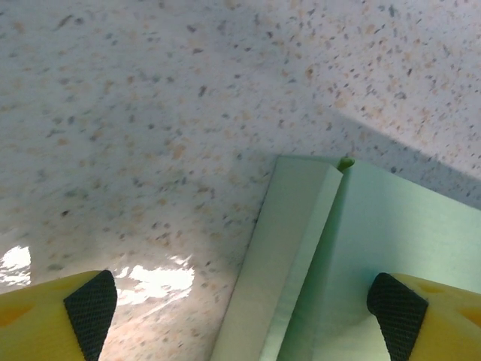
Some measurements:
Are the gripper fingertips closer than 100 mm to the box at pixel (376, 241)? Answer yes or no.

Yes

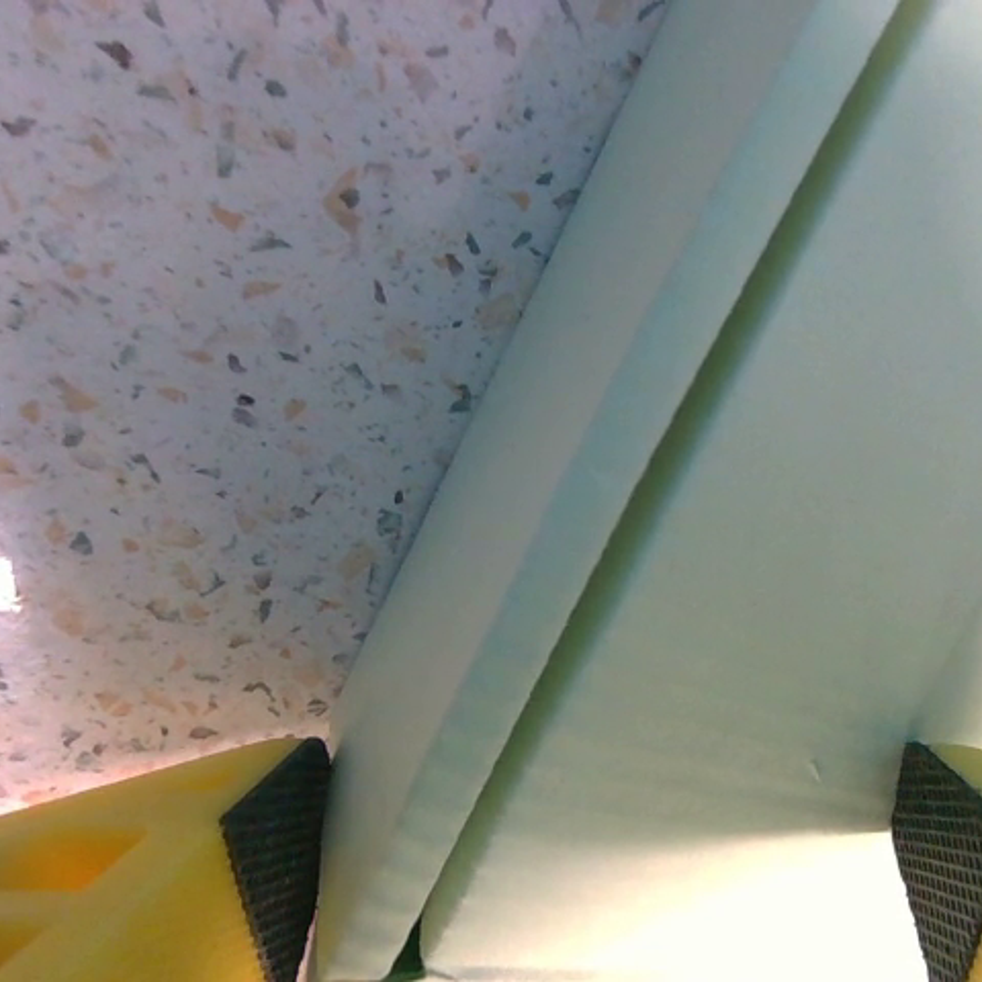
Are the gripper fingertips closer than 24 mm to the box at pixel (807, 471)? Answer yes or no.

No

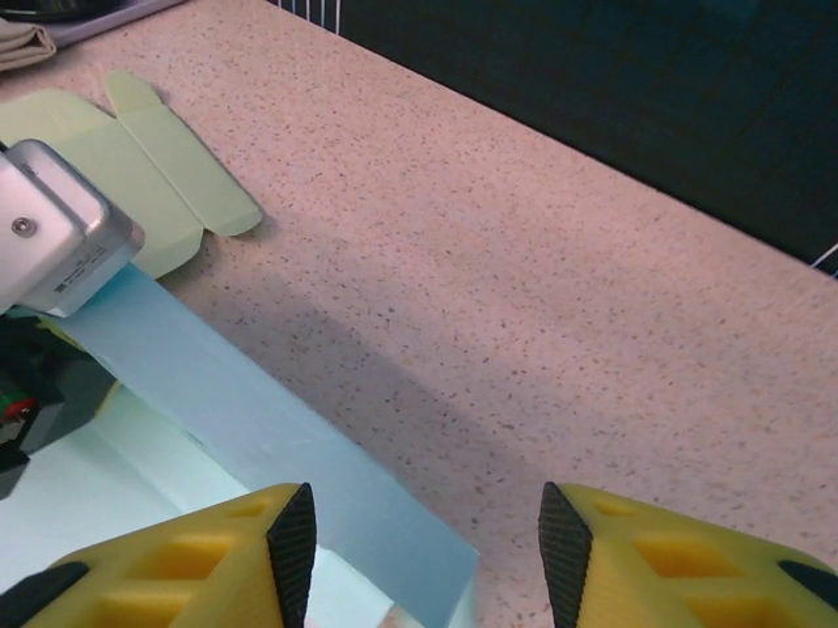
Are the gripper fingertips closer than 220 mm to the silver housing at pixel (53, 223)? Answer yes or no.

Yes

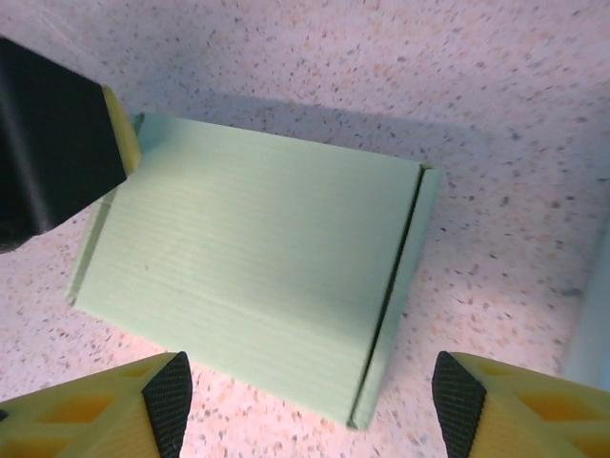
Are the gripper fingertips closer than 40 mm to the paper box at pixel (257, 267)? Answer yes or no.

No

